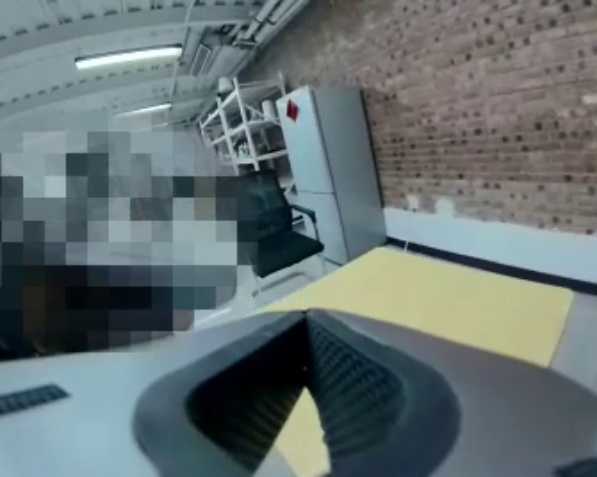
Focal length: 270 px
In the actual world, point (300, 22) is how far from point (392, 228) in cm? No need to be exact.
230 cm
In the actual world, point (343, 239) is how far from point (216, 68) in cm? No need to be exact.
347 cm
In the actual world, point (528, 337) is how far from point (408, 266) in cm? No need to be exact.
38 cm
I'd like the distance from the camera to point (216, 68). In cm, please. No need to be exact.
359 cm
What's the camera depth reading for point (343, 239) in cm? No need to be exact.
211 cm
